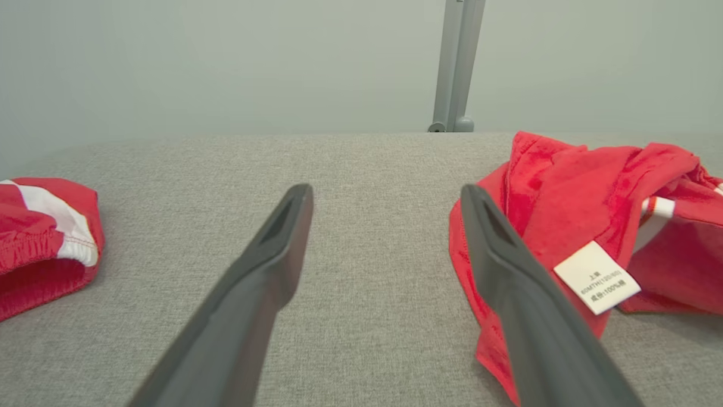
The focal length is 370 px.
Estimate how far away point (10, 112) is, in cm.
67.9
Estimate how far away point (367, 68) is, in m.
0.683
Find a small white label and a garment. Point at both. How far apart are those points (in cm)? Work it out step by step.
Small white label: at (592, 273), depth ≈ 17.8 cm
Garment: at (717, 261), depth ≈ 18.4 cm
Offset in the image plane ≈ 7.0 cm
Depth offset = 18.4 − 17.8 = 0.6 cm
Straight-line distance = √(offset in the image plane² + depth offset²) = √(7.0² + 0.6²) = 7.0 cm
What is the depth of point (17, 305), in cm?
21.5
